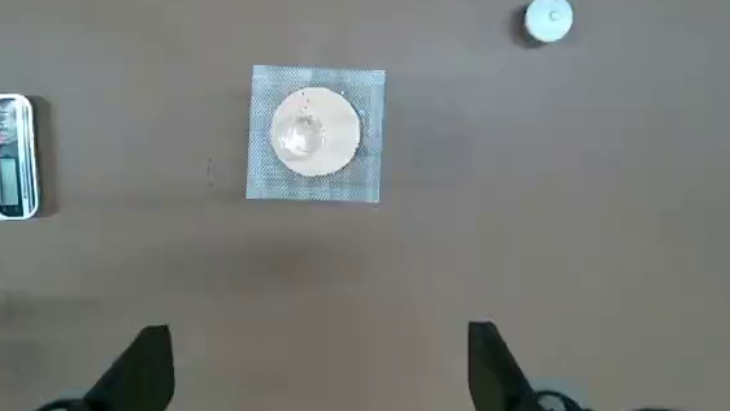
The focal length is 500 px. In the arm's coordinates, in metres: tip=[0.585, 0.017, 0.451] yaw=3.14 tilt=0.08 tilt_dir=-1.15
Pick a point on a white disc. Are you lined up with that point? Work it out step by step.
White disc: at (313, 133)
Going straight down, the gripper lands at: (356, 194)
Offset right in the image ≈ -0.039 m
Offset up in the image ≈ 0.058 m
Image right, in the arm's axes = (cos(yaw), sin(yaw)) = (cos(3.14), sin(3.14)) = (-1.000, 0.002)
Image up, in the arm's axes = (-sin(yaw), cos(yaw)) = (-0.002, -1.000)
Move = offset right × image right + offset up × image up = -0.039 × (-1.000, 0.002) + 0.058 × (-0.002, -1.000) = (0.039, -0.058) m
New position = tip + move = (0.585, 0.017) + (0.039, -0.058) = (0.624, -0.041) m
Distance to move = √(0.039² + (-0.058)²) = 0.070 m
Lined up (within 0.02 m)? 0.070 ≥ 0.02, so no
